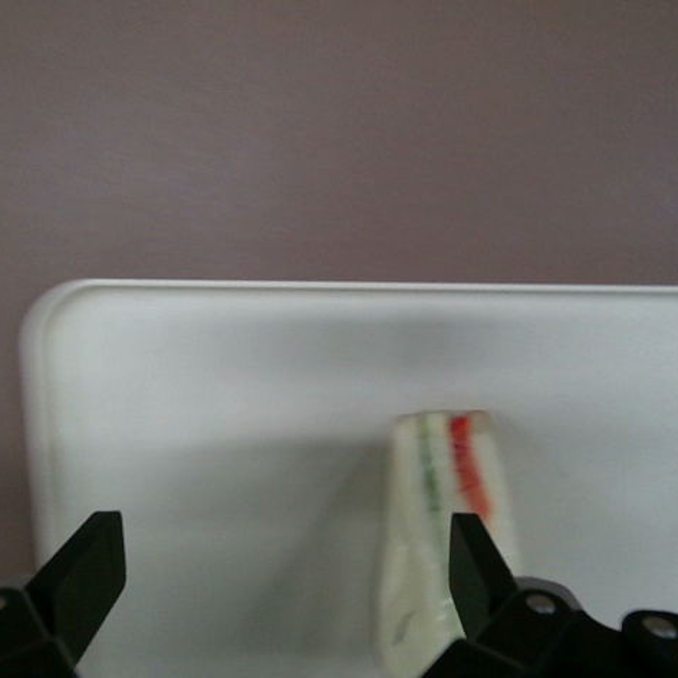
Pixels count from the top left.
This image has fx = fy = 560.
closest to end effector among the cream tray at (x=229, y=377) and the sandwich: The sandwich
